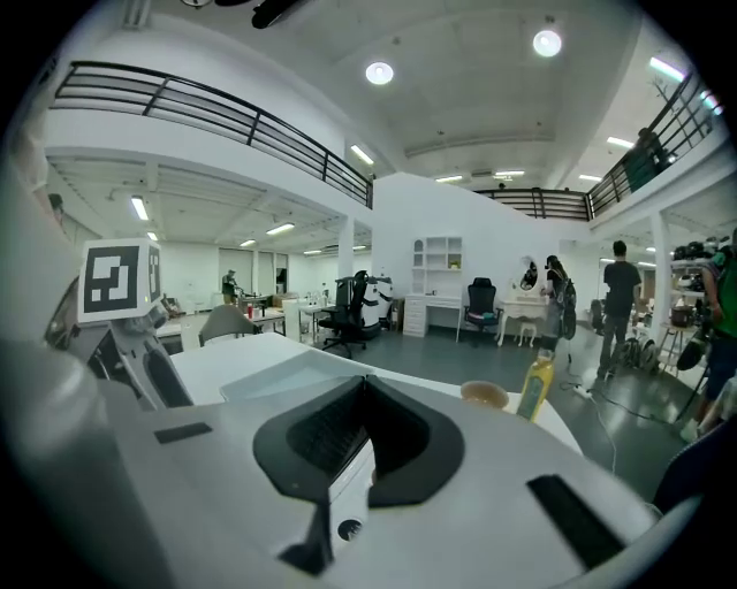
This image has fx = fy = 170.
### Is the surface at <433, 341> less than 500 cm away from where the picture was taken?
Yep

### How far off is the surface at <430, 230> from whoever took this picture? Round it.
332 cm

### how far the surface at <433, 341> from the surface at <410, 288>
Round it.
119 cm

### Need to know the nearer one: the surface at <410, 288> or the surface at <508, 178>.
The surface at <410, 288>

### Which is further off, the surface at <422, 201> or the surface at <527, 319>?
The surface at <422, 201>

